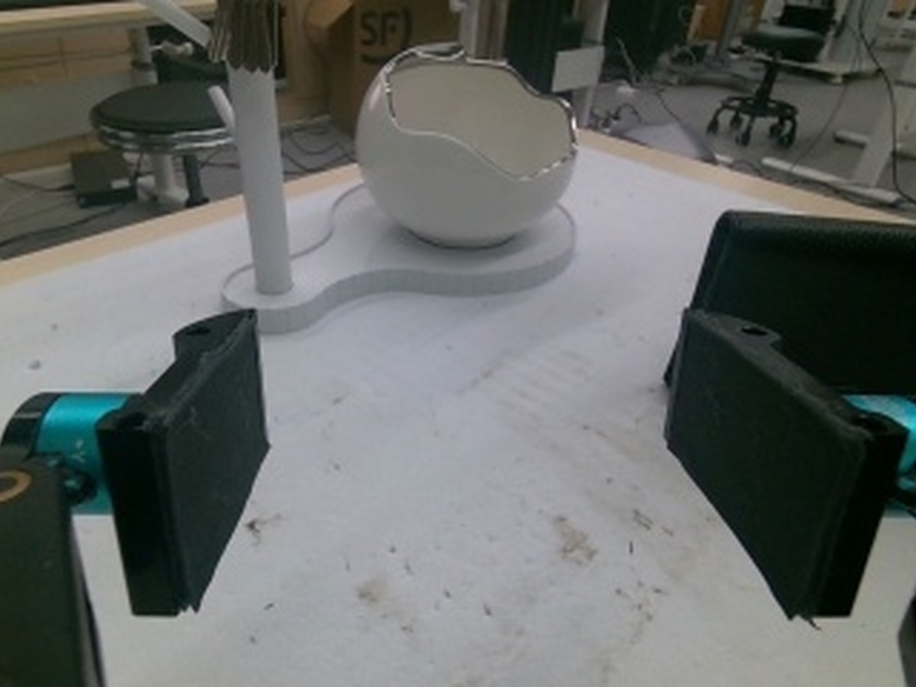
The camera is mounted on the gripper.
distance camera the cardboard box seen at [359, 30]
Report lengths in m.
2.414m or so.

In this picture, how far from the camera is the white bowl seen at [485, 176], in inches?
The depth is 13.1in.

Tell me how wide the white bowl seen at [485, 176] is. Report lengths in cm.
I'd estimate 12.5cm.

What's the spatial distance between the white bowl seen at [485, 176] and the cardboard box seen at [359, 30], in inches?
I get 93.9in.

